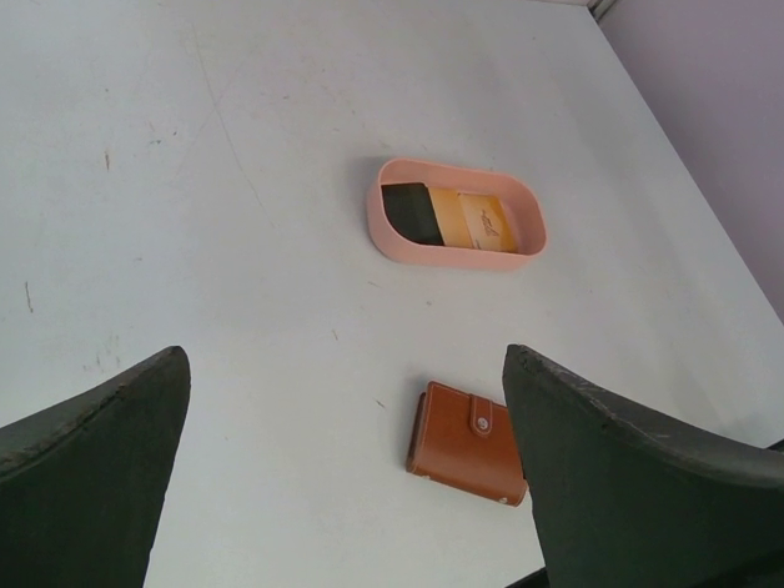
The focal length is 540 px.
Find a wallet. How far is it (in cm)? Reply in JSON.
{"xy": [463, 447], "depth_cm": 44.1}
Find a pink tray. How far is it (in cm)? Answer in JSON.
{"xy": [401, 170], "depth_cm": 54.7}
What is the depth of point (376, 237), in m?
0.514
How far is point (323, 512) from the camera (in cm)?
40.5
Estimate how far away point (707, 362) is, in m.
0.626
